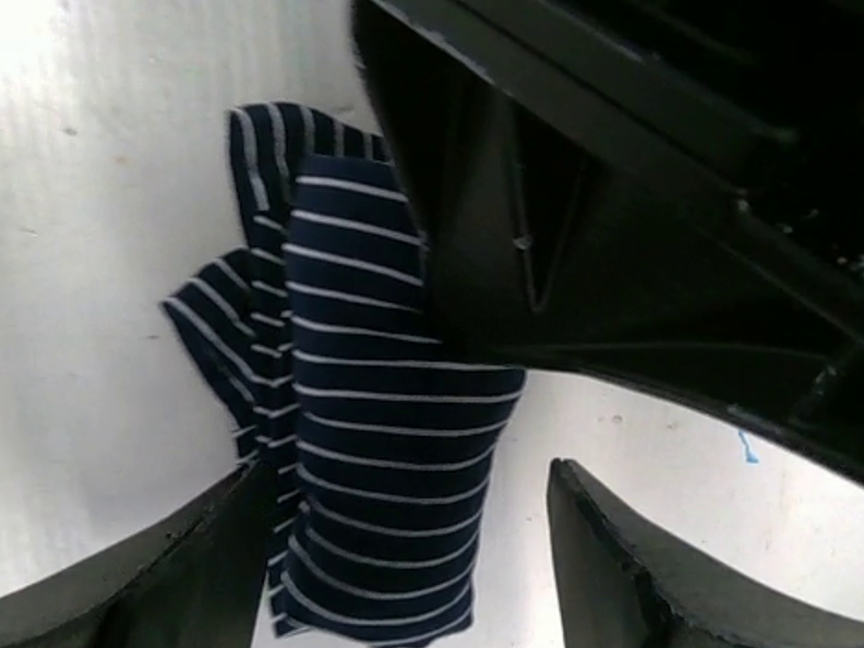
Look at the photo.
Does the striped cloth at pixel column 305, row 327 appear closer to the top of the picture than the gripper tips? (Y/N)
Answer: Y
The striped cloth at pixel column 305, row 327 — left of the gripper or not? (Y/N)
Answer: Y
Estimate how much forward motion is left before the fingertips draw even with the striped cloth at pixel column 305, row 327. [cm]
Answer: 1.7 centimetres
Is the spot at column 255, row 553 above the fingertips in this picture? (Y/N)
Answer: N
